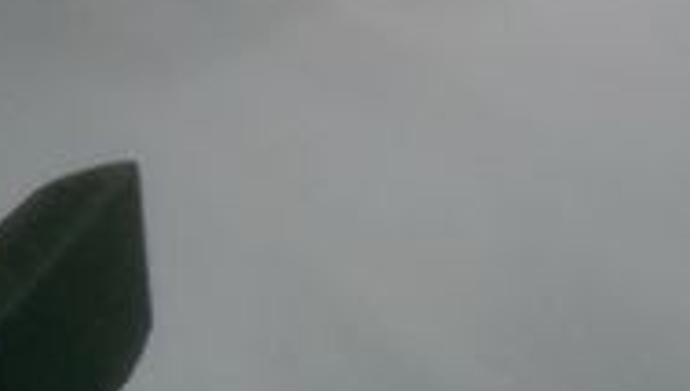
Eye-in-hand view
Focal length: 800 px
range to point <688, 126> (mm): 259
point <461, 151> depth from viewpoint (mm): 252
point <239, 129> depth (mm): 260
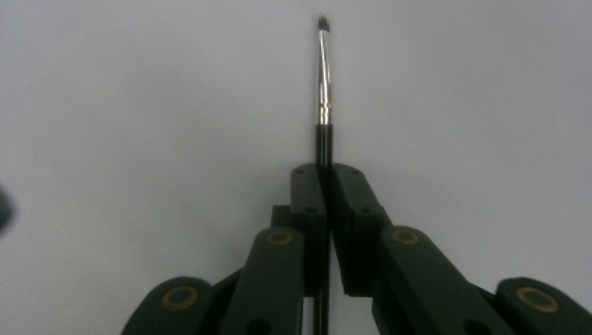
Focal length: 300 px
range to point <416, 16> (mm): 105
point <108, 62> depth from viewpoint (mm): 104
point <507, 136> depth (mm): 111
